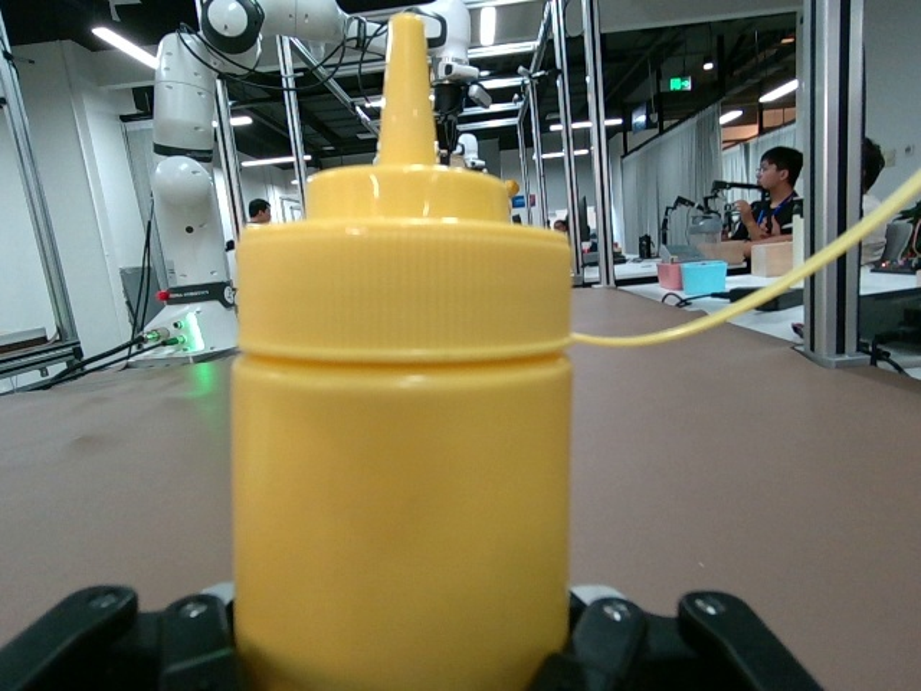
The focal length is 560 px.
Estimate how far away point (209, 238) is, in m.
1.12
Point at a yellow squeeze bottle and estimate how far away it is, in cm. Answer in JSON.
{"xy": [400, 370], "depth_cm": 8.1}
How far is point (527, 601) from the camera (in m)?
0.09
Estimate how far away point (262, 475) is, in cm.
8.8
